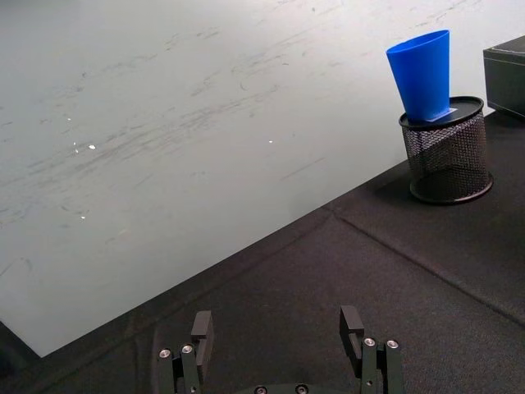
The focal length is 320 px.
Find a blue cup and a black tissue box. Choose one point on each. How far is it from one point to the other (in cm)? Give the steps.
Blue cup: pixel (420, 65), depth ≈ 33.3 cm
Black tissue box: pixel (504, 59), depth ≈ 46.1 cm
Offset in the image plane ≈ 19.3 cm
Depth offset = 46.1 - 33.3 = 12.8 cm
Straight-line distance = sqrt(offset in the image plane^2 + depth offset^2) = sqrt(19.3^2 + 12.8^2) = 23.2 cm
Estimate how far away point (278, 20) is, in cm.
62.2
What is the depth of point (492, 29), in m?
0.773
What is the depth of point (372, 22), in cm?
67.9
